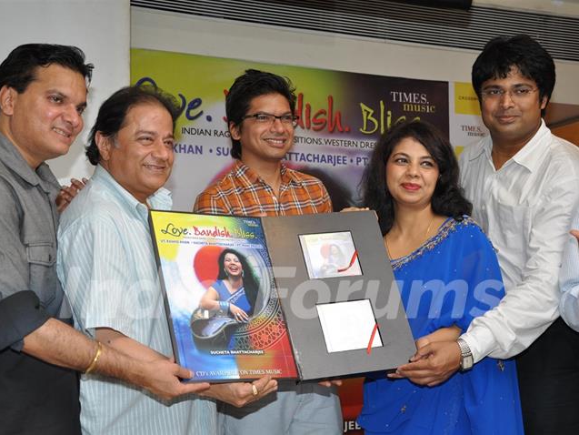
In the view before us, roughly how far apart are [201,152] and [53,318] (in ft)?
9.68

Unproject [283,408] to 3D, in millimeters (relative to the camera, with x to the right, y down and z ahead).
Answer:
(-23, 693, 2635)

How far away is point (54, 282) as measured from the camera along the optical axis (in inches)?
85.4

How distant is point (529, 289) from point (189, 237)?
1.27 m

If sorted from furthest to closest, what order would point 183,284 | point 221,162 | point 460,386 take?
point 221,162 > point 460,386 > point 183,284

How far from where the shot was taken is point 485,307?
2.59 metres

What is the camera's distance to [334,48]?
5269 mm

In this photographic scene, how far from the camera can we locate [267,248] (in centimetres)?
236

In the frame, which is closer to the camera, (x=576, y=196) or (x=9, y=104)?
(x=9, y=104)

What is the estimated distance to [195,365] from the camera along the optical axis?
2093 millimetres

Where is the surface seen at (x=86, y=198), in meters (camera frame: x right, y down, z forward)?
(-0.62, -0.06, 2.22)

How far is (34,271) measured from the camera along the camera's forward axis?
2.09 metres

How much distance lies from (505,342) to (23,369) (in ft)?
5.22

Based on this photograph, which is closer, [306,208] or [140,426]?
[140,426]

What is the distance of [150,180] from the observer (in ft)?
7.60

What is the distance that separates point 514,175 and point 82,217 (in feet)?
5.81

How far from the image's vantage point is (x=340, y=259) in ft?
8.00

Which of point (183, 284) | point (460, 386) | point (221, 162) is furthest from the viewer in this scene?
point (221, 162)

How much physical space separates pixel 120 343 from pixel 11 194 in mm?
536

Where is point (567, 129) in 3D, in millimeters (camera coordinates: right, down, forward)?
(2308, -728, 6033)

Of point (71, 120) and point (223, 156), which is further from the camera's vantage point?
point (223, 156)

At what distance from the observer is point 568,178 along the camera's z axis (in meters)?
2.82

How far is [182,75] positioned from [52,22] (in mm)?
1192
